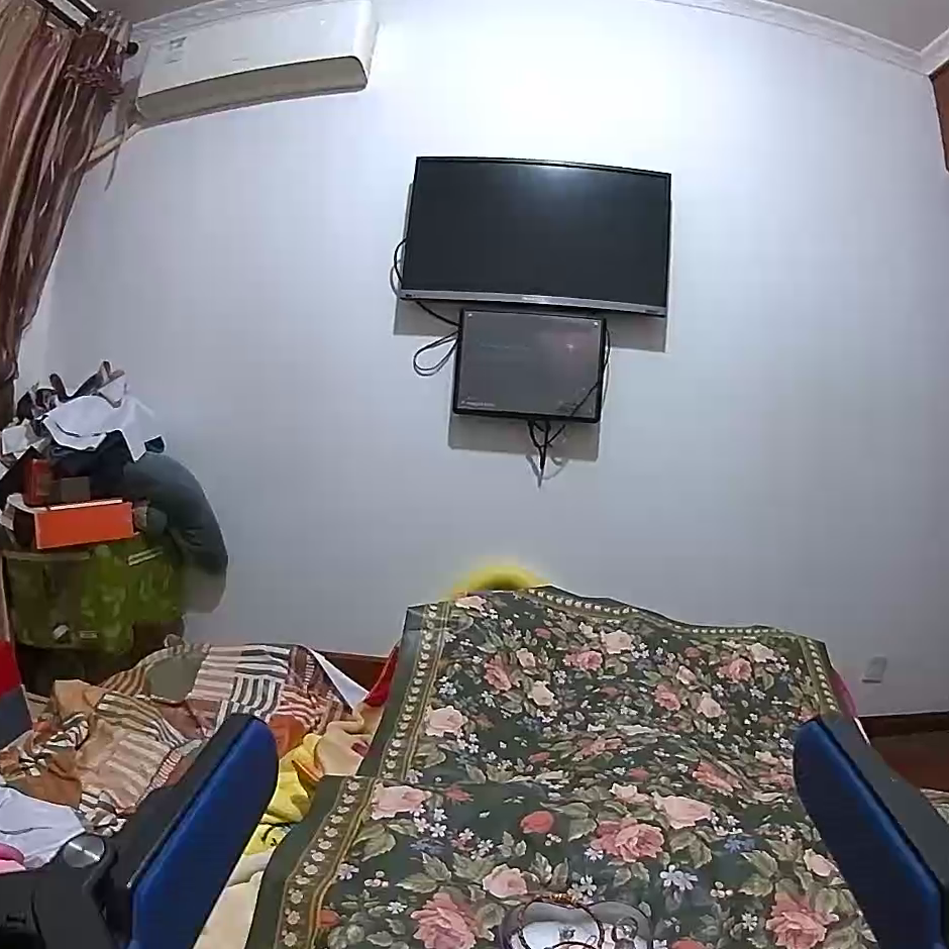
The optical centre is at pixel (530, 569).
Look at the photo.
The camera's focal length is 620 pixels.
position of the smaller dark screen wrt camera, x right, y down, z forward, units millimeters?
[-17, -478, 1602]
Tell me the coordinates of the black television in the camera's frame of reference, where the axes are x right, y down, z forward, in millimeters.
[-4, -842, 1550]
